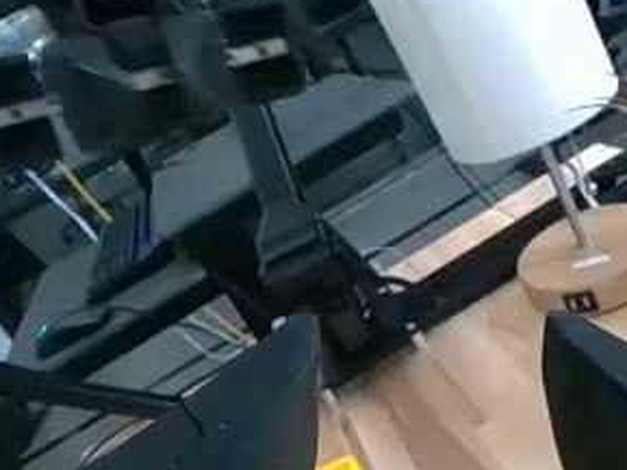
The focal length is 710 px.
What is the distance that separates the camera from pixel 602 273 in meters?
0.61

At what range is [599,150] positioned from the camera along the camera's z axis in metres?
0.86

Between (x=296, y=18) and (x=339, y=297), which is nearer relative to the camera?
(x=296, y=18)

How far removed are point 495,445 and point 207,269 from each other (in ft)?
2.13

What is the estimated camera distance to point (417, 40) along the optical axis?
0.55 metres

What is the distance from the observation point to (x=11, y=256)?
3.68m

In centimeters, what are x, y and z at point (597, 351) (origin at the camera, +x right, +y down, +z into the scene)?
(3.6, 1.5, 8.7)

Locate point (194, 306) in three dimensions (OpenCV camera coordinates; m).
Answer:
(-0.182, 0.111, 1.115)

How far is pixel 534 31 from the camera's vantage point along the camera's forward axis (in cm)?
50.9

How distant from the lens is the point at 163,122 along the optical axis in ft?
1.25

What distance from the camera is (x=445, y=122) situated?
1.915 feet

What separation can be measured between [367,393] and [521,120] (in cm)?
31.2

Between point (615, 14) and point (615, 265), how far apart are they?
289.8 centimetres

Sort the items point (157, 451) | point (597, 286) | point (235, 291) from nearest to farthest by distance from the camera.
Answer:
point (157, 451) → point (597, 286) → point (235, 291)

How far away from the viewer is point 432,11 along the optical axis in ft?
1.71

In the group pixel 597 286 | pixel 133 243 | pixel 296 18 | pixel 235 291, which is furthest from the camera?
pixel 133 243

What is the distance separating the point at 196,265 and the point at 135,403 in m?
0.44

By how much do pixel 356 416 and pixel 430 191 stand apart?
108.90 inches

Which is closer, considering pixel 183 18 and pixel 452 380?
pixel 183 18

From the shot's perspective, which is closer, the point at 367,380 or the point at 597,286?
the point at 597,286

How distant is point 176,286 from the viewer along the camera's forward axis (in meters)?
1.11

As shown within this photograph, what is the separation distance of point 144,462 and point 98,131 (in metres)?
0.35

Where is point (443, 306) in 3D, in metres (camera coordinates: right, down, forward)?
(0.140, 0.076, 0.742)
